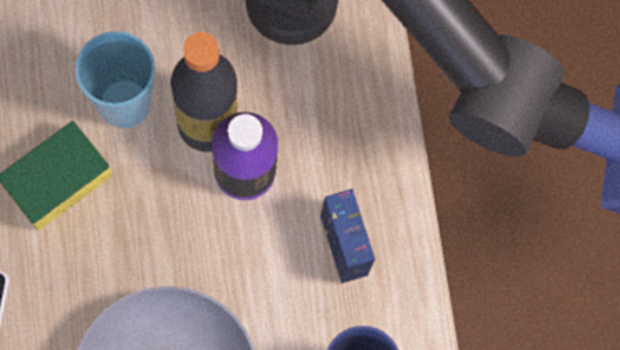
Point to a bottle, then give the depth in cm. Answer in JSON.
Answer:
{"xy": [244, 156], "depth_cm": 135.6}

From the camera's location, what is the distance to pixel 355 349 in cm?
141.2

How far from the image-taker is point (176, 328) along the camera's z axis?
56.37 inches

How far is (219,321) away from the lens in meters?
1.414

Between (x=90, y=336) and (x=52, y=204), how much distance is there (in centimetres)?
13.3

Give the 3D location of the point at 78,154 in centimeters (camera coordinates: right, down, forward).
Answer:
(-22.1, -1.9, 143.8)

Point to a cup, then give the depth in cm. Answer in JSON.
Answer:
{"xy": [117, 77], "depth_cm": 148.2}

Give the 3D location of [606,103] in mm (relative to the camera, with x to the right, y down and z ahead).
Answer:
(443, -107, 2213)

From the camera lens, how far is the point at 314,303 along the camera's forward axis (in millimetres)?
1453

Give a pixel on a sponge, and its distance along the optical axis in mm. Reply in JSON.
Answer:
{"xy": [54, 175], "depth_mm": 1432}

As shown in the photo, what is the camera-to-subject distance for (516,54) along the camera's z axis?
1.230 metres

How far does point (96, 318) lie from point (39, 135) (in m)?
0.207

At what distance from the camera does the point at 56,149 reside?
1438 mm

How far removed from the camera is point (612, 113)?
1.302m

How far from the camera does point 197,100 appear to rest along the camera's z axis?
4.379 feet

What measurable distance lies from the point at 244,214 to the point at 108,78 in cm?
18.9
